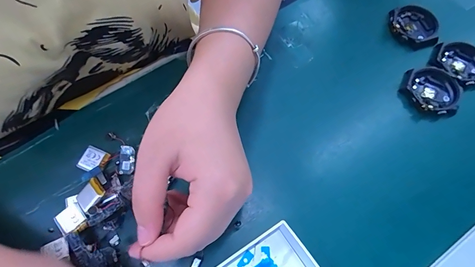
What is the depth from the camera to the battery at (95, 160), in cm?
27.2
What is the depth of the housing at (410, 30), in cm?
33.3
